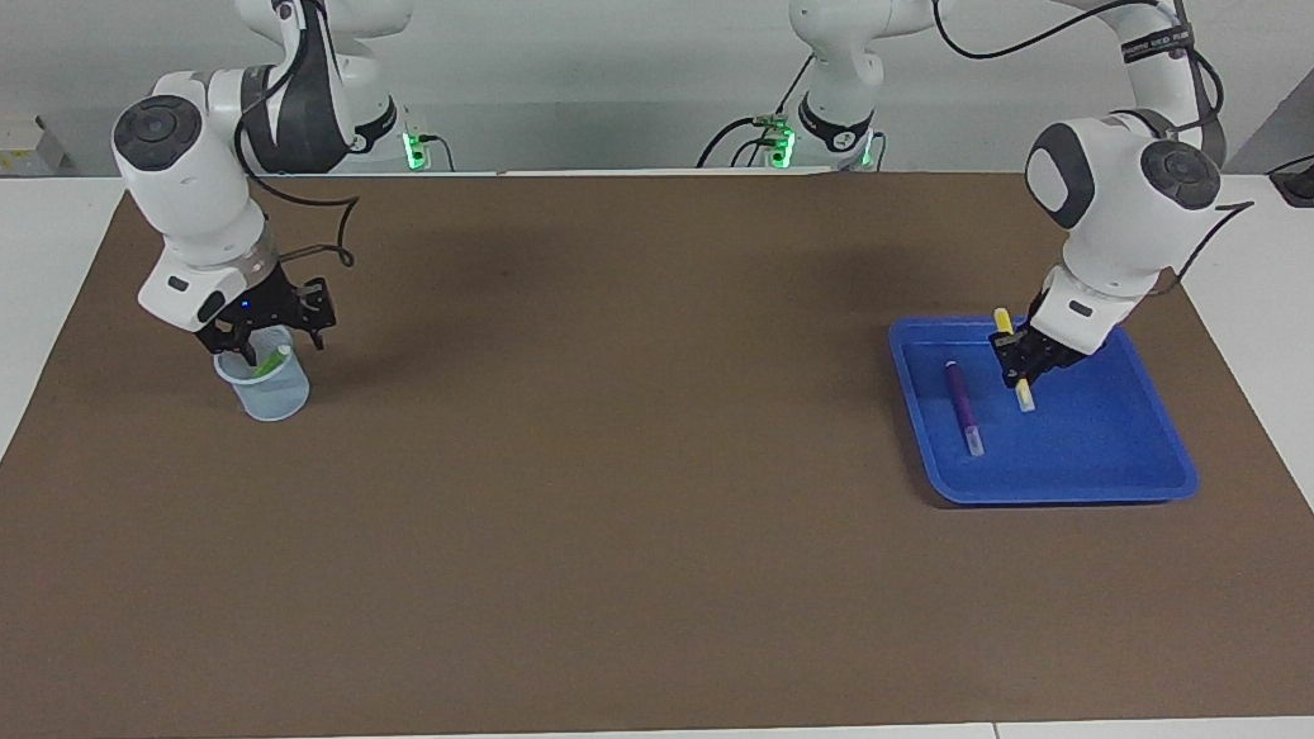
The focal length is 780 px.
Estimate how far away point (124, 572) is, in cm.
86.9
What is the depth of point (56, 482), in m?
0.925
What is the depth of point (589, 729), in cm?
78.4
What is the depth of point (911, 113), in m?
1.963
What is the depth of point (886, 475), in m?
0.953
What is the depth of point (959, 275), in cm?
113.8
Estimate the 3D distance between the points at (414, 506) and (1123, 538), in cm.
83.4
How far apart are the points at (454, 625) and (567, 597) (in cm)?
12.5
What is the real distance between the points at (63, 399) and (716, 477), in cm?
83.1
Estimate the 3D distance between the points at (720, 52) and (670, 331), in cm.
98.6
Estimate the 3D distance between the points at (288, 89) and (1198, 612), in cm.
109.5
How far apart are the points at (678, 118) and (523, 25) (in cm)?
45.1
